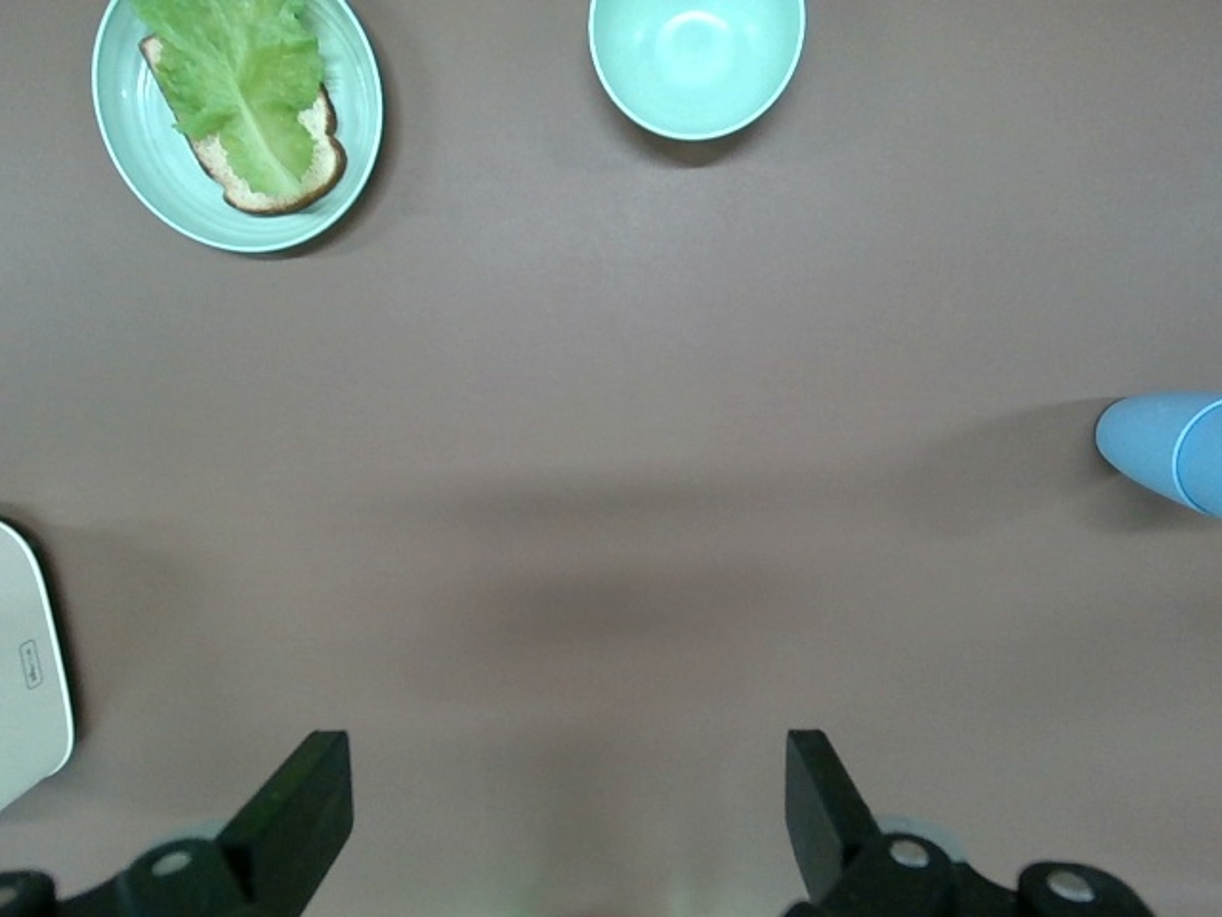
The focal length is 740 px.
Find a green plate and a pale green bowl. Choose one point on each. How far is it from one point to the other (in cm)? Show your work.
Green plate: pixel (155, 161), depth ≈ 52.4 cm
Pale green bowl: pixel (694, 67), depth ≈ 50.6 cm
Gap across the image ≈ 38.7 cm
Depth gap = 52.4 − 50.6 = 1.8 cm
Total distance = √(gap across the image² + depth gap²) = √(38.7² + 1.8²) = 38.7 cm
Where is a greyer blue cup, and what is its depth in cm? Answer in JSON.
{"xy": [1159, 438], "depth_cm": 47.7}
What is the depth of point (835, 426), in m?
0.560
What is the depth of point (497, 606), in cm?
59.6
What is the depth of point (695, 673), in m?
0.603
